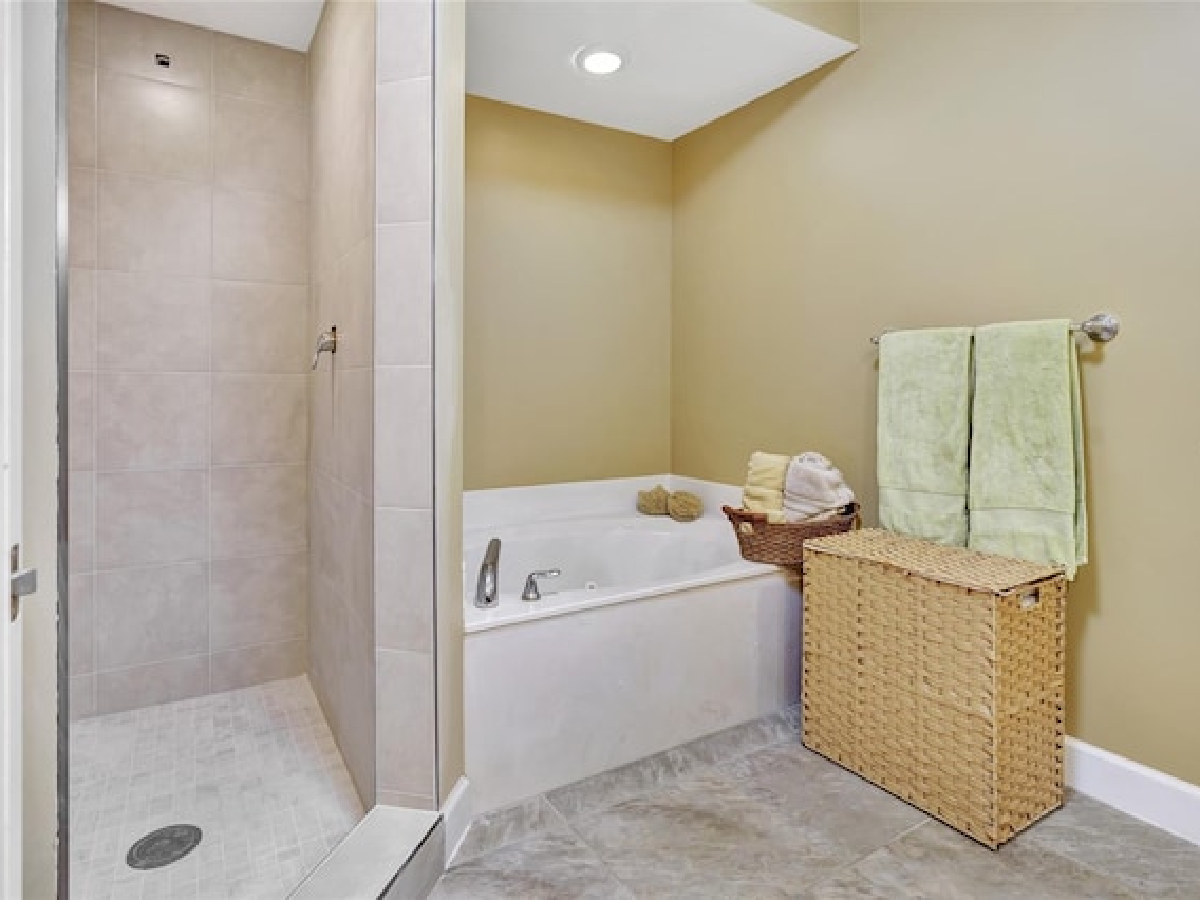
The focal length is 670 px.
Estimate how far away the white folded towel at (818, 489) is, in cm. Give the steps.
Edges: (782, 493), (854, 493)
Actual span ≈ 24.0 cm
Span in the image = 854 - 782 = 72 px
Depth = focal length · actual span / span in the image = 670 · 24.0 / 72 = 223.3 cm
